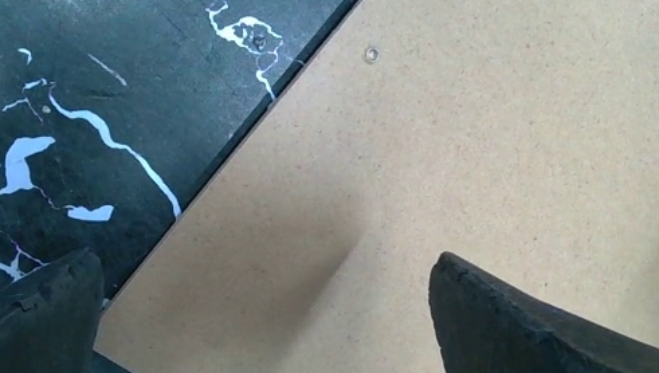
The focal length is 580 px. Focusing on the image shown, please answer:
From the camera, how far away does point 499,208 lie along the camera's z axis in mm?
201

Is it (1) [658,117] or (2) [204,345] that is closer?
(2) [204,345]

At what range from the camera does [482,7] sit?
0.594 feet

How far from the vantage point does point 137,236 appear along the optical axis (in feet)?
0.490

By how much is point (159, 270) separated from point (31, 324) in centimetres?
5.3

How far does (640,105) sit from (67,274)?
0.665 ft

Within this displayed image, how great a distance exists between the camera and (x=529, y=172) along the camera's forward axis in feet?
0.668

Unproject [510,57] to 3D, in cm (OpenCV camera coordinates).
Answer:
(5.7, -4.1, 19.0)

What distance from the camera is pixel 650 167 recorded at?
0.230 m

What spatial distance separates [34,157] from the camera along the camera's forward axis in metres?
0.134

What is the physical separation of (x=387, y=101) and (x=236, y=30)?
0.050 metres

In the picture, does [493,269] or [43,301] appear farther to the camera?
[493,269]

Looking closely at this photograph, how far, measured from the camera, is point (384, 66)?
17.0cm

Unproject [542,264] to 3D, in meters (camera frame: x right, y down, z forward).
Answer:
(0.076, 0.028, 0.215)

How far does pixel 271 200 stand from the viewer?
16.4cm

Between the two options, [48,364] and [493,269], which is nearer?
[48,364]

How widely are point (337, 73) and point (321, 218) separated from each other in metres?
0.042

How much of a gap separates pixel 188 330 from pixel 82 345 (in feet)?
0.119

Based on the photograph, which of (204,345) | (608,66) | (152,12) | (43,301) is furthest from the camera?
(608,66)

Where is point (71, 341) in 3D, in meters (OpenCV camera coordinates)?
(-0.056, 0.034, 0.122)

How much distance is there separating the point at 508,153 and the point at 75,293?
14.1cm

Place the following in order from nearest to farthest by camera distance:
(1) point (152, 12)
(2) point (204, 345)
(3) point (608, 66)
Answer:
(1) point (152, 12) < (2) point (204, 345) < (3) point (608, 66)

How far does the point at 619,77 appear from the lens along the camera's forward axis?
213mm
